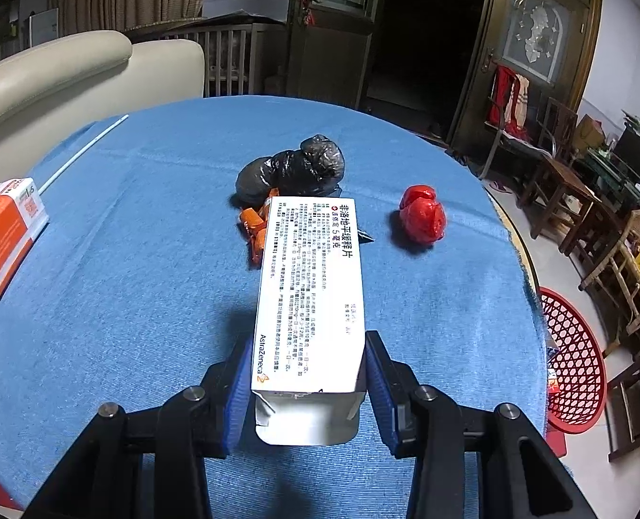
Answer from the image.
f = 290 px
| the thin white stick z-depth | 378 mm |
| range to the white medicine box at column 311, row 299 | 120 mm |
| depth of the point at column 521, row 363 | 211 mm |
| the blue tablecloth at column 126, row 299 distance from lens | 201 mm |
